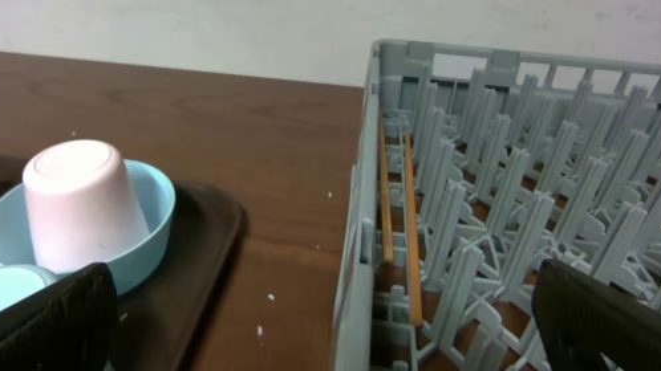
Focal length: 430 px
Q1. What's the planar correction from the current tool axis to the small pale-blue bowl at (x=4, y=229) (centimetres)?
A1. It's 20.3 centimetres left and 9.7 centimetres down.

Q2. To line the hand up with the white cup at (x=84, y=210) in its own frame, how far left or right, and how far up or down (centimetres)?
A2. It's 13.6 centimetres left and 7.0 centimetres down.

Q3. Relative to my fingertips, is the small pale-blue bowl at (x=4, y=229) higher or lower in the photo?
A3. The small pale-blue bowl at (x=4, y=229) is higher in the photo.

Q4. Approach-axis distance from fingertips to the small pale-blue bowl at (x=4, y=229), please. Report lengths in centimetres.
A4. Something like 15.5 centimetres.

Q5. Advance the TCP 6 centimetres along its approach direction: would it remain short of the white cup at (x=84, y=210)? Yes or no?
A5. yes

